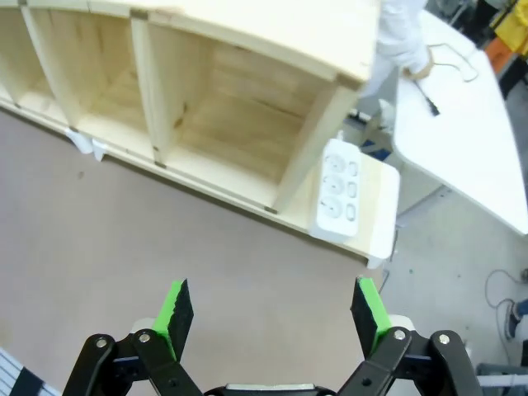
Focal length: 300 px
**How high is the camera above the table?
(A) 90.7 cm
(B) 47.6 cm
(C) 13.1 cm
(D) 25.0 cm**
B

